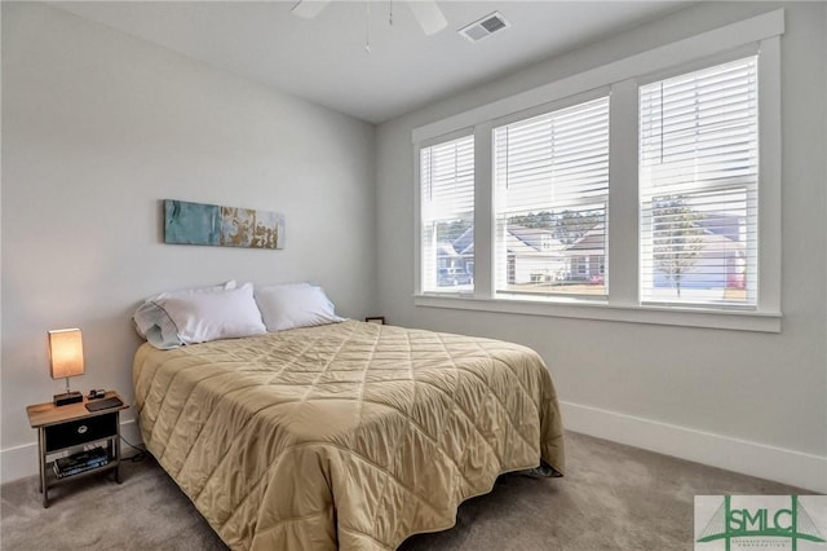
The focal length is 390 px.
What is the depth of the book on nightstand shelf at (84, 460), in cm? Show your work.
Endpoints: (53, 470), (108, 453)
True size ≈ 31.5 cm
Apparent size = √((108 − 53)² + (470 − 453)²) = 58 px
Distance = focal length × true size / apparent size = 390 × 31.5 / 58 = 211.8 cm
